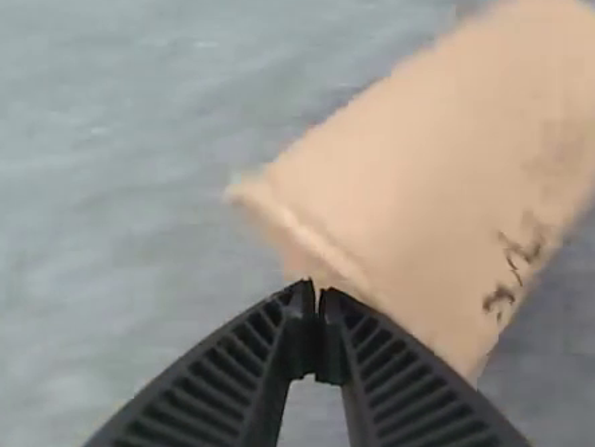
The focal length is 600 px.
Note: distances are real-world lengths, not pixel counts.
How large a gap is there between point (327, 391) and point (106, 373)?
0.072 meters

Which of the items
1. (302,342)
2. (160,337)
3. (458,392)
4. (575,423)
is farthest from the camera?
(160,337)

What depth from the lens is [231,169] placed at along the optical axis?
0.208 m

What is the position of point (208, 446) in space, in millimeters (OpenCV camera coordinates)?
(-13, 32, 89)

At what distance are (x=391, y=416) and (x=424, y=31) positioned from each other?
0.147 metres

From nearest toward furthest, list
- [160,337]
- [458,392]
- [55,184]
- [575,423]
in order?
[458,392] → [575,423] → [160,337] → [55,184]

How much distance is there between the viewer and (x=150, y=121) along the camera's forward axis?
0.224 m

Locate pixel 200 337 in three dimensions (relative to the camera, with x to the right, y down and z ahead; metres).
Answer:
(-0.030, 0.035, 0.194)

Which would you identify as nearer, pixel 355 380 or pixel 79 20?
pixel 355 380

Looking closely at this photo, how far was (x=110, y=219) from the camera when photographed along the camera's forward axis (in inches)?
8.53

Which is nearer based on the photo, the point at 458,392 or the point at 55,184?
the point at 458,392

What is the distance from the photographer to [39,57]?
249 millimetres

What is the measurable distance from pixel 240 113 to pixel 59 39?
3.50 inches

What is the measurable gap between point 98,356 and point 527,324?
13.3cm

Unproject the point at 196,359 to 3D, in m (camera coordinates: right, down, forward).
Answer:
(-0.017, 0.023, 0.106)

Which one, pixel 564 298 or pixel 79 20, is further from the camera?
pixel 79 20

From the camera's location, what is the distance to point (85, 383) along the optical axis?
0.660ft

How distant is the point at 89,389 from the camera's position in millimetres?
200

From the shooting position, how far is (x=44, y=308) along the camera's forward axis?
0.214m

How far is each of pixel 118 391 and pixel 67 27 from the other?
14.5 centimetres

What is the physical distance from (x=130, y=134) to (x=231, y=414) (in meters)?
0.150

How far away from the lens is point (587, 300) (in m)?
0.162

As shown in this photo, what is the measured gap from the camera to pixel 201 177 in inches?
8.29
